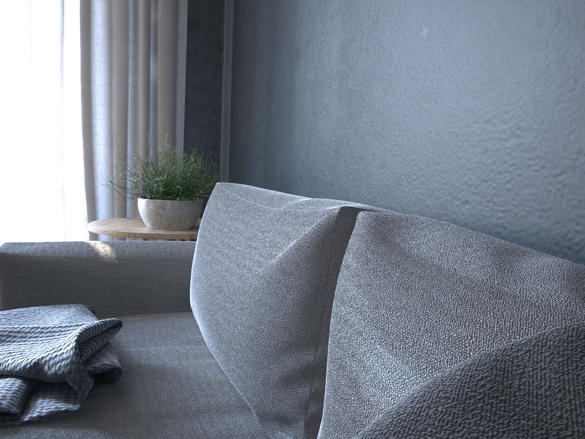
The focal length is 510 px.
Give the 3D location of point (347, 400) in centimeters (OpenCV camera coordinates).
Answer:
(5, 15, 43)

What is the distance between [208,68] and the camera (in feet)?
9.18

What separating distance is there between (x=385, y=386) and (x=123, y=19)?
97.5 inches

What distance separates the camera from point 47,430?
788 millimetres

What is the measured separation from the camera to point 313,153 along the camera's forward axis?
62.0 inches

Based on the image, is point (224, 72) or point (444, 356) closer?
point (444, 356)

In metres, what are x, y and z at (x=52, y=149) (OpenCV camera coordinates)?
(-1.15, -0.37, 2.43)

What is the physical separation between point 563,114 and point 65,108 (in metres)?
2.26

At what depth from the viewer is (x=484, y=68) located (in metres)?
0.86

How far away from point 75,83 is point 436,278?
2359 mm

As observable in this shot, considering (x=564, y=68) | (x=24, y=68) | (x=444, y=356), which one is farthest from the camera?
(x=24, y=68)

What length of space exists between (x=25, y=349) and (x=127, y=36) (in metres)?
1.89

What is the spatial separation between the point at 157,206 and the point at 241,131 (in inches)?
31.4

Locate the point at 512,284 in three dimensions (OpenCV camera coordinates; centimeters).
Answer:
(19, 5, 43)

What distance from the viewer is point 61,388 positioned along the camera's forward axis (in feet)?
2.94

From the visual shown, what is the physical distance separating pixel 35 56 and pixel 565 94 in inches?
91.8

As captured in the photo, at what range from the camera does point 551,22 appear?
72cm

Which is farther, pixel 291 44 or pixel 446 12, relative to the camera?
pixel 291 44

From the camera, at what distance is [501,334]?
14.1 inches

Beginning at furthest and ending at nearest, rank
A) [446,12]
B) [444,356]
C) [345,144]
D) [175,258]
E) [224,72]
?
[224,72], [175,258], [345,144], [446,12], [444,356]

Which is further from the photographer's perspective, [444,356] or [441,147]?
[441,147]

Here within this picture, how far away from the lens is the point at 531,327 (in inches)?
13.9

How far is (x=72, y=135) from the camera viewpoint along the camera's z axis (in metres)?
2.41
